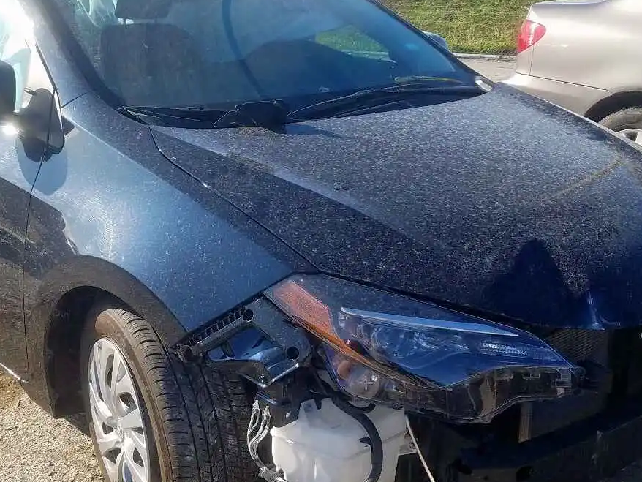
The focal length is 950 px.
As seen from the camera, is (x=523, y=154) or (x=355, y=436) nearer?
(x=355, y=436)

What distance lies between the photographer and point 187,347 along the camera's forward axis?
2.16m

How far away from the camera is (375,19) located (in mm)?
3686

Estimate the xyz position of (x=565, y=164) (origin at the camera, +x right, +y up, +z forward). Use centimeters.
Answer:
(69, 22, 274)

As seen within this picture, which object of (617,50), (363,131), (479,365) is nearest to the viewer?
(479,365)

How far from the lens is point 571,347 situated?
2252 millimetres

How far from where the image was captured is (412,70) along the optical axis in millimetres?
3406

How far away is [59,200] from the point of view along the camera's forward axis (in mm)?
2502

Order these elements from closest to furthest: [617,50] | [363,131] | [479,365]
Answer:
[479,365], [363,131], [617,50]

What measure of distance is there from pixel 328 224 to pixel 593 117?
3.62 metres

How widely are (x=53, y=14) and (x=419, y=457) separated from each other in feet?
5.54

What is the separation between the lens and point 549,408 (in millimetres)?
2181

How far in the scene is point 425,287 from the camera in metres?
2.13

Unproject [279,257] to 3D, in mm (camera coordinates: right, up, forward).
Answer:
(-93, -36, 2129)

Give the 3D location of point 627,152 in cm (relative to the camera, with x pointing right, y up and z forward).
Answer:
(96, 28, 307)

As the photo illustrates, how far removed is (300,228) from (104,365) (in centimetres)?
70

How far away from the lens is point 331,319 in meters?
2.01

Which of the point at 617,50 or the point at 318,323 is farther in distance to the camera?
the point at 617,50

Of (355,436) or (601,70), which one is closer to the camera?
(355,436)

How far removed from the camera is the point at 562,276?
7.35ft

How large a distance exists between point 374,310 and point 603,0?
13.6 feet

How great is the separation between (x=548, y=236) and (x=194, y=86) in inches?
44.7

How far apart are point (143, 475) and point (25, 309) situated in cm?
62
